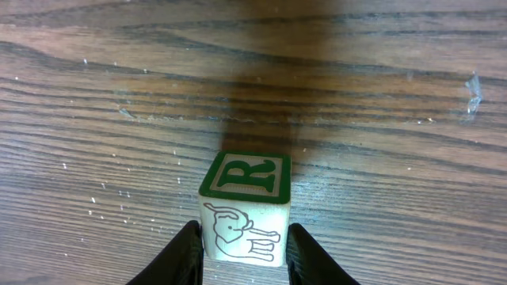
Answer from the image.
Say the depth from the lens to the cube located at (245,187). 0.087 m.
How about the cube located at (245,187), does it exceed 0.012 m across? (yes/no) Yes.
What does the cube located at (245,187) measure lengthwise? 0.040 m.
